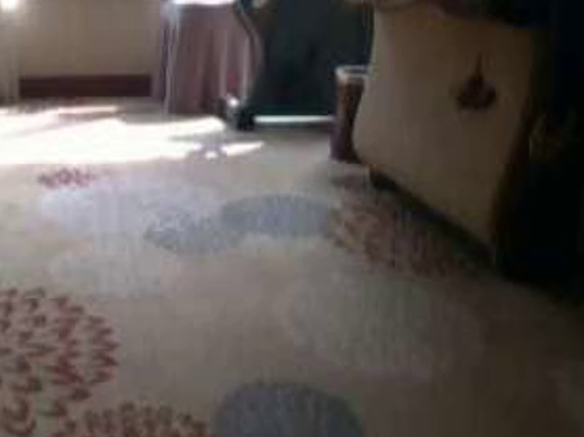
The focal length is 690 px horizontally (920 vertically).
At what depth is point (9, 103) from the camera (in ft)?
11.611

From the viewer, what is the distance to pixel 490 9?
5.360 ft

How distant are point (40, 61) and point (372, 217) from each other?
2.335 metres

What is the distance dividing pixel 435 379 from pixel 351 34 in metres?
2.212

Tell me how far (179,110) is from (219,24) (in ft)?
1.232

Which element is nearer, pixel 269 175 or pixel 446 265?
pixel 446 265

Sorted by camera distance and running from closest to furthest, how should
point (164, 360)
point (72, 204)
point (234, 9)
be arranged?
1. point (164, 360)
2. point (72, 204)
3. point (234, 9)

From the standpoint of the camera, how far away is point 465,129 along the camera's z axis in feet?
6.125

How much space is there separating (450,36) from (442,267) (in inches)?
18.90

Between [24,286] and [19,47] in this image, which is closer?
[24,286]

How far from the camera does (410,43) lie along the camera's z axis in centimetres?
214.7

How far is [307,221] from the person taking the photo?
204.4cm

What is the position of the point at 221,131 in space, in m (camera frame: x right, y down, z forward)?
(-0.328, -0.295, 3.080)

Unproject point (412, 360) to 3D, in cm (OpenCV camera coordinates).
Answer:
(22.3, 20.5, 135.9)

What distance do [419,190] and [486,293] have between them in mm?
454

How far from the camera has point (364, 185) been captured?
245.7 centimetres

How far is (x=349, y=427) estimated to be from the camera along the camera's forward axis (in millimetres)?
1141

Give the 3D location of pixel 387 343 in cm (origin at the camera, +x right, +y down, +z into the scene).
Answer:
(18.4, 19.0, 142.0)

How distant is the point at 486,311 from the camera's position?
1.588 meters

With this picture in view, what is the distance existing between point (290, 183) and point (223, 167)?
0.288m

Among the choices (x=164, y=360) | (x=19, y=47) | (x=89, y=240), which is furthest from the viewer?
(x=19, y=47)

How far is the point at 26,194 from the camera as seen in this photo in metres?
2.105
